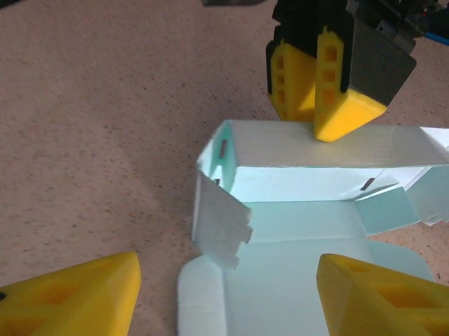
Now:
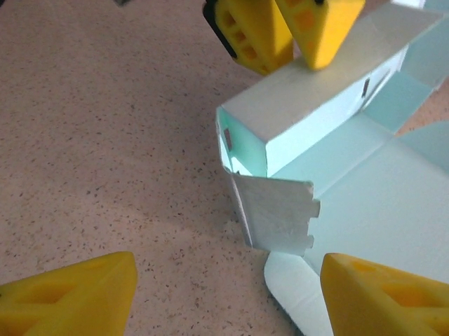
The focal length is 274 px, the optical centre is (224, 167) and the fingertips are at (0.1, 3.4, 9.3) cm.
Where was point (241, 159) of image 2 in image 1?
[224, 170]
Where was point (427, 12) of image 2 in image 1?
[439, 153]
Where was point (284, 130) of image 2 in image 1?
[258, 165]
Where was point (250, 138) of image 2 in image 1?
[232, 156]
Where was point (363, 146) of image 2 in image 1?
[333, 229]
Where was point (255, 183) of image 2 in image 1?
[213, 188]
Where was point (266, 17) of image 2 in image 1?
[309, 77]
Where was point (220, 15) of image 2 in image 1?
[276, 56]
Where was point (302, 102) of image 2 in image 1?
[288, 155]
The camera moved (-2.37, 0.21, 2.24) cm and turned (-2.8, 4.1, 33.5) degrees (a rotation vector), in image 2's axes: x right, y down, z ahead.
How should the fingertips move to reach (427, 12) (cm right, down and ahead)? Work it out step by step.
Same point in image 1: (439, 153)
Lens distortion: small
Corrected for the turn = (439, 153) rotated by (2.8, -4.1, -33.5) degrees = (368, 34)
Shift in x = 368 - 427 = -59 px
Pixels from centre = 368 - 224 = 144 px
Depth = (focal length * move right - pixels from centre * move ahead) / shift = (274 * (-2.37) - 144 * 2.24) / (-59) = (-649.38 - 322.56) / (-59) = -971.94 / (-59) = 16.5 cm
Right of the camera ≈ 12.4 cm
Down from the camera ≈ -9.4 cm
Offset = (right, down, depth) - fingertips = (12.4, -9.4, 16.5) - (0.1, 3.4, 9.3) = (12.3, -12.8, 7.2) cm
Would closing now pinch that exact spot? no
